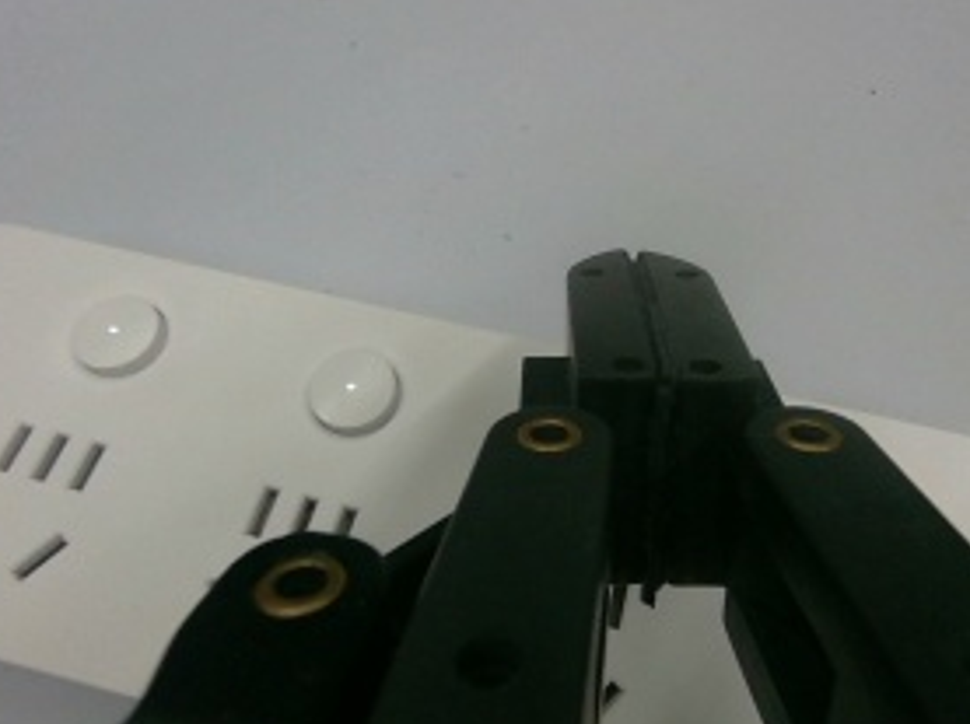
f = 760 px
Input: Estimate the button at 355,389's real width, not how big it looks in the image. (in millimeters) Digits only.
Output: 14
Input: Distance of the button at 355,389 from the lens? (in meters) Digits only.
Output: 0.123
